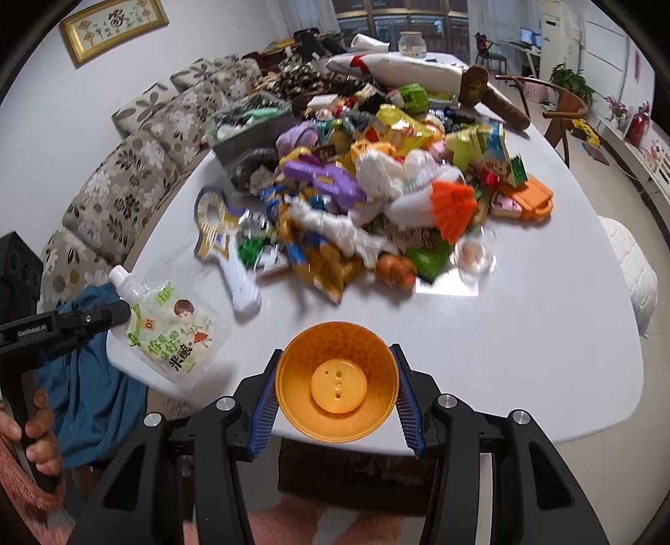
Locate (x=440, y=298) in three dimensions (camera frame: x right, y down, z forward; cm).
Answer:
(9.7, 0.7, 23.0)

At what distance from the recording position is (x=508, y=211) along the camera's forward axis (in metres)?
0.247

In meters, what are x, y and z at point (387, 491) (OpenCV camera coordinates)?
(0.134, 0.542, 0.532)

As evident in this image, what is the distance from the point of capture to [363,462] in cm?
67.3

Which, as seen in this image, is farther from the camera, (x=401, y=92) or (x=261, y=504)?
(x=261, y=504)

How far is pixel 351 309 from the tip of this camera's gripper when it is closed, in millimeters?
117

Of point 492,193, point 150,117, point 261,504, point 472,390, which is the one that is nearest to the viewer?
point 472,390

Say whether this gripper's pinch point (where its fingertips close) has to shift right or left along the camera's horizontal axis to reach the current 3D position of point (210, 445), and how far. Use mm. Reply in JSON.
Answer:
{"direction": "left", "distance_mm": 35}

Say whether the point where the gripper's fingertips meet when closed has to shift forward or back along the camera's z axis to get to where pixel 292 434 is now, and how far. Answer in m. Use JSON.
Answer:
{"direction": "forward", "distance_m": 0.066}

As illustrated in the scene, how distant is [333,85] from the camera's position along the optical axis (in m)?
0.405

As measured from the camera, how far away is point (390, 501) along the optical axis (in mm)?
453

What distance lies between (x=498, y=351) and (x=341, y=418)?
0.578ft

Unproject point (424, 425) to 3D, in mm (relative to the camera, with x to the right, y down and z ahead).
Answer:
(26, 40, 67)

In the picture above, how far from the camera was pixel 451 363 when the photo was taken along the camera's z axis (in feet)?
0.654

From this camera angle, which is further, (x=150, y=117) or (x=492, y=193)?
(x=150, y=117)

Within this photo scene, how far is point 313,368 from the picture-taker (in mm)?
100

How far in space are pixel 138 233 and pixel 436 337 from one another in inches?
61.12

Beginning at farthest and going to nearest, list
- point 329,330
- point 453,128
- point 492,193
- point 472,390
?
1. point 453,128
2. point 492,193
3. point 472,390
4. point 329,330

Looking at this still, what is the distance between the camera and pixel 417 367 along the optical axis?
0.204 meters

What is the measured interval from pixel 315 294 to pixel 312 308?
0.050ft

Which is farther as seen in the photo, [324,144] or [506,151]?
[324,144]

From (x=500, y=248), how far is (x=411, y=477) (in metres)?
0.645

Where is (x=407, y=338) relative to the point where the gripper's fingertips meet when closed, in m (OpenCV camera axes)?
(0.060, 0.005, 0.090)

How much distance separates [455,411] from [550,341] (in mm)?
204

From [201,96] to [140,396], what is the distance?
2.019 meters

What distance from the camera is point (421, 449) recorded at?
60 millimetres

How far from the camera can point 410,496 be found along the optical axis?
1.617ft
